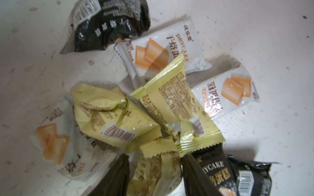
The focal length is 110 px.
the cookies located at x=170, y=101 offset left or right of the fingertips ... right by 1.1 centimeters
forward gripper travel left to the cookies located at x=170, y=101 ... 1.6 centimeters
